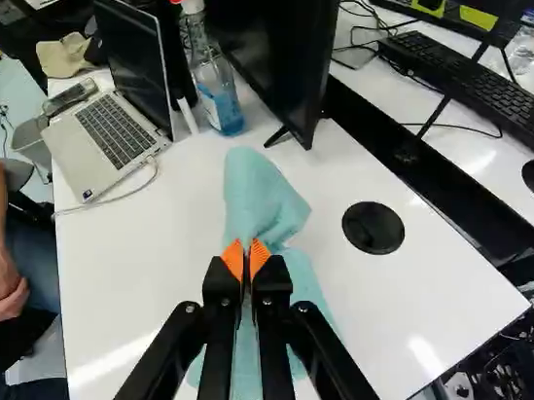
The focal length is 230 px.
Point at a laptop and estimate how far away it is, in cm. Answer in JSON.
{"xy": [106, 138], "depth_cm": 54.3}
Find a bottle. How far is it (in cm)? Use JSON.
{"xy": [210, 68], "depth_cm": 39.8}
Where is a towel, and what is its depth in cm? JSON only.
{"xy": [267, 211], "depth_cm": 19.5}
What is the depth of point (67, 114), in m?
0.616
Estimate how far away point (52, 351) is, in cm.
107.8
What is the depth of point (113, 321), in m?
0.350
